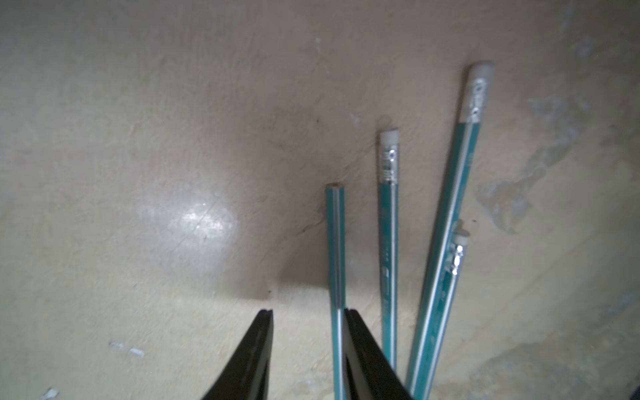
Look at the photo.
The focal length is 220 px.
<question>Estimate how far from the lens the surface at 88,371 is. Answer in millimetres.</question>
<answer>Roughly 105 millimeters</answer>
<question>How much more remote from the camera is the surface at 499,365 than the surface at 504,83? Answer in millimetres.</question>
<answer>Roughly 51 millimeters</answer>
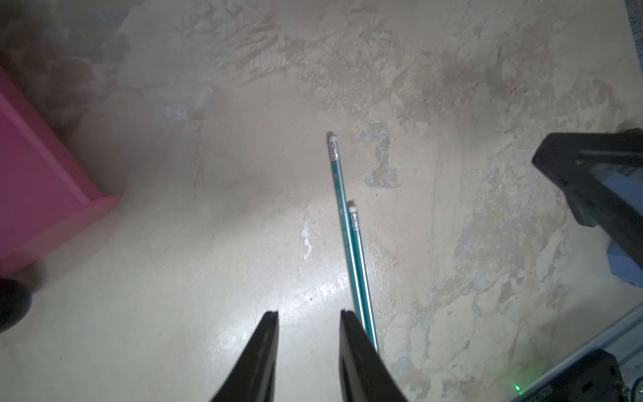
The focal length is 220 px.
<question>Estimate how far from the lens the surface at 526,372 is. Answer in millimetres.</question>
<answer>Roughly 229 millimeters</answer>
<question>How much more remote from the camera is the surface at 467,305 than the surface at 75,376? Answer in millimetres.</question>
<answer>Roughly 51 millimeters</answer>
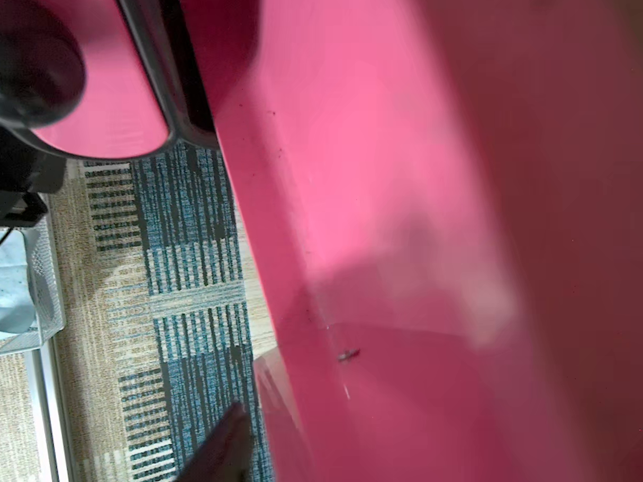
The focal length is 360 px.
<question>Estimate how far from the lens the surface at 121,473 is. Answer in millimetres.</question>
<answer>Roughly 600 millimeters</answer>
<question>How much more remote from the camera is the surface at 2,267 than the surface at 441,392? Answer in millimetres.</question>
<answer>Roughly 342 millimeters</answer>
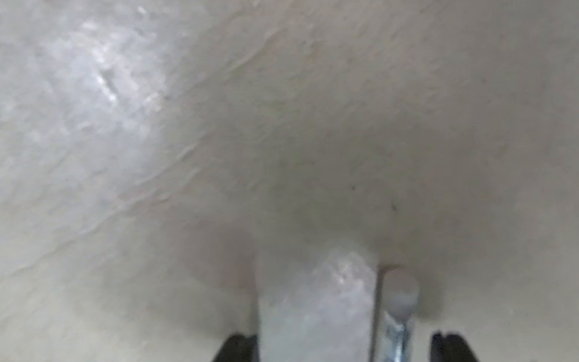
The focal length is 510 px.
<question>Estimate how far from the lens the surface at 145,51 is. Answer in millimetres.</question>
<answer>Roughly 81 millimeters</answer>
